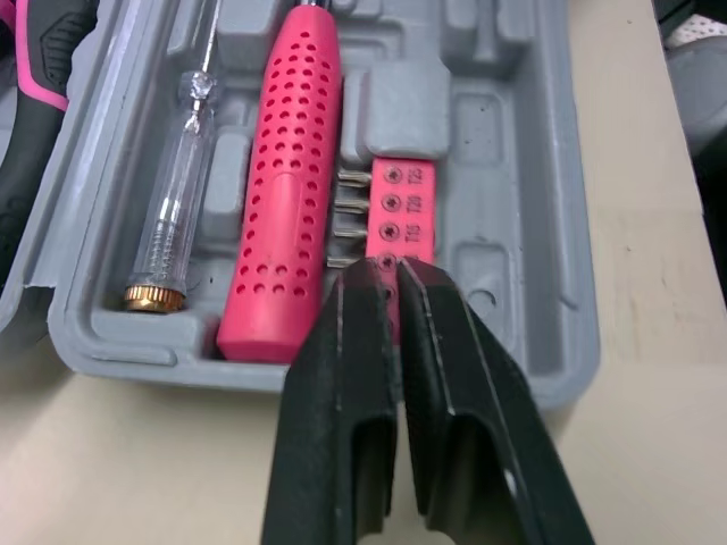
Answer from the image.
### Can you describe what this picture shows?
Black gripper fingers reach toward an open grey tool case on a pale surface, holding a pink handle with dimples, a clear-handled tester and a pink holder with metal bits.

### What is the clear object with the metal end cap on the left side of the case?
It looks like a screwdriver-style voltage tester with a clear plastic handle.

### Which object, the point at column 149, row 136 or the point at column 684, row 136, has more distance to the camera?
The point at column 684, row 136 is the more distant one.

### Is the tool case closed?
No, it is open with its contents showing.

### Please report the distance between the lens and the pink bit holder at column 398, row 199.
Approximately 10.9 cm.

